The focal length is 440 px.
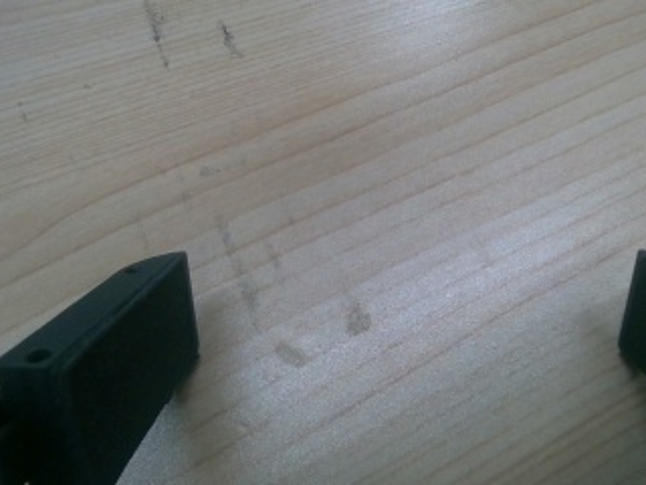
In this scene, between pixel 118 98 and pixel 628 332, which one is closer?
pixel 628 332

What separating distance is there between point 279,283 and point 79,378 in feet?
0.19

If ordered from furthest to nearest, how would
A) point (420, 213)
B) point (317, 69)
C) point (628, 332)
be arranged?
1. point (317, 69)
2. point (420, 213)
3. point (628, 332)

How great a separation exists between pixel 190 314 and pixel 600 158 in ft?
0.39

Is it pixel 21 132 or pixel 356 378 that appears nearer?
pixel 356 378

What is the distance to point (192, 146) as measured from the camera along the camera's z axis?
131 millimetres

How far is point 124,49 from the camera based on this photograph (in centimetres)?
14.8

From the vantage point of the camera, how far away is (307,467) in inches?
3.78

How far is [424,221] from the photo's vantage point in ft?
0.38

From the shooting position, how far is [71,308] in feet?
0.23

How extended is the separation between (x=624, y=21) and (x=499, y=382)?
132 millimetres

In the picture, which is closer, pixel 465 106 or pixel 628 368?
pixel 628 368

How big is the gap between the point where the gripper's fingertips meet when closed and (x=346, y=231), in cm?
1.8

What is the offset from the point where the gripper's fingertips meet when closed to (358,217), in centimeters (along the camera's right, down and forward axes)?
(-1.0, -1.4, 0.7)

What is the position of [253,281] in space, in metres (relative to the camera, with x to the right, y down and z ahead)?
(-0.017, 0.010, 0.114)

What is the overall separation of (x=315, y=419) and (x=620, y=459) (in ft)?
0.22

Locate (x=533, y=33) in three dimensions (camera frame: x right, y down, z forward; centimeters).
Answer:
(7.1, -7.0, 14.1)

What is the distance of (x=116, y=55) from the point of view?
14.7 cm

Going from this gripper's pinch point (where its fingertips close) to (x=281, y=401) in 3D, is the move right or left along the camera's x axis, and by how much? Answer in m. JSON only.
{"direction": "left", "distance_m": 0.029}

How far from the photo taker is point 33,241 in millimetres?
123

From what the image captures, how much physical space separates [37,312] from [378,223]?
0.291 ft

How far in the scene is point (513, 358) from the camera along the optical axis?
0.10 m

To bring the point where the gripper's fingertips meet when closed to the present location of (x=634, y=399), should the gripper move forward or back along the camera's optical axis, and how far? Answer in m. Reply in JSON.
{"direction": "back", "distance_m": 0.017}

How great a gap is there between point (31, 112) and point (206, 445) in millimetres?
113

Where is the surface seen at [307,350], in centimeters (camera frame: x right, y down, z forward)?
(-0.3, 2.6, 10.6)

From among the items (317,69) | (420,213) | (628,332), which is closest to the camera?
(628,332)

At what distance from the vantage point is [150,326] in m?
0.08
